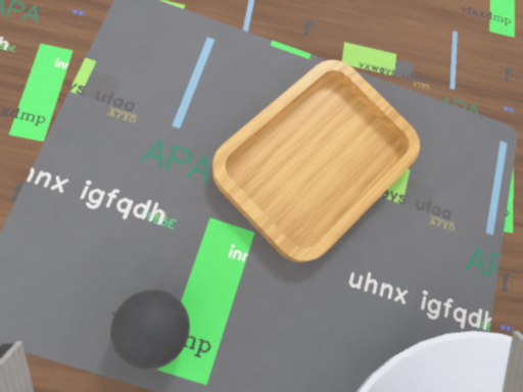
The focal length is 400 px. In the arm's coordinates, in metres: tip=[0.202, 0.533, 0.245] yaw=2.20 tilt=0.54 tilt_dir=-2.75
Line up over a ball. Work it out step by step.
Ball: at (149, 330)
Going straight down, the gripper lands at: (228, 317)
Offset right in the picture ~ -0.041 m
Offset up in the picture ~ -0.002 m
Picture right, in the arm's axes = (cos(yaw), sin(yaw)) = (cos(2.20), sin(2.20)) = (-0.589, 0.808)
Picture up, in the arm's axes = (-sin(yaw), cos(yaw)) = (-0.808, -0.589)
Move = offset right * picture right + offset up * picture up = -0.041 * (-0.589, 0.808) + (-0.002) * (-0.808, -0.589) = (0.026, -0.032) m
Target = tip + move = (0.202, 0.533) + (0.026, -0.032) = (0.228, 0.501) m
Length of the move = sqrt(0.026**2 + (-0.032)**2) = 0.041 m
Lined up to begin with (within 0.02 m)? 0.041 >= 0.02, so no
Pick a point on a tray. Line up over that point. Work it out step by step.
Tray: at (315, 160)
Going straight down, the gripper lands at: (228, 317)
Offset right in the picture ~ 0.060 m
Offset up in the picture ~ 0.103 m
Picture right, in the arm's axes = (cos(yaw), sin(yaw)) = (cos(2.20), sin(2.20)) = (-0.589, 0.808)
Picture up, in the arm's axes = (-sin(yaw), cos(yaw)) = (-0.808, -0.589)
Move = offset right * picture right + offset up * picture up = 0.060 * (-0.589, 0.808) + 0.103 * (-0.808, -0.589) = (-0.119, -0.012) m
Target = tip + move = (0.202, 0.533) + (-0.119, -0.012) = (0.083, 0.521) m
Length of the move = sqrt((-0.119)**2 + (-0.012)**2) = 0.120 m
Lined up to begin with (within 0.02 m)? 0.120 >= 0.02, so no
